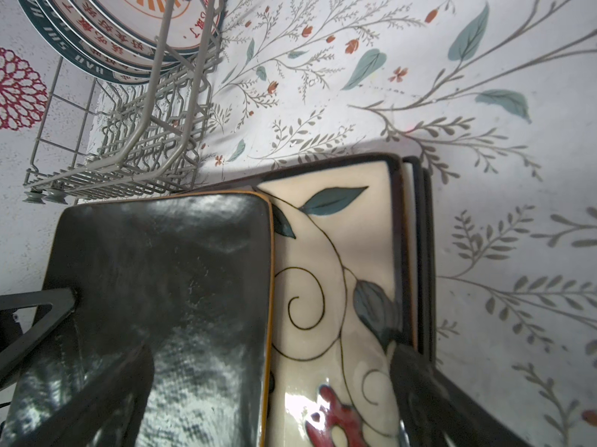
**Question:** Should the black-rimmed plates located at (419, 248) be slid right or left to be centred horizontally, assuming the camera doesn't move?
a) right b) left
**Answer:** b)

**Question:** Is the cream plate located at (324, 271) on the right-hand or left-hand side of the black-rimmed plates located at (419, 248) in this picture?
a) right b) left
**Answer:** b)

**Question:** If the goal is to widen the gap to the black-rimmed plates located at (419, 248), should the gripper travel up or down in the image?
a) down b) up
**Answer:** a)

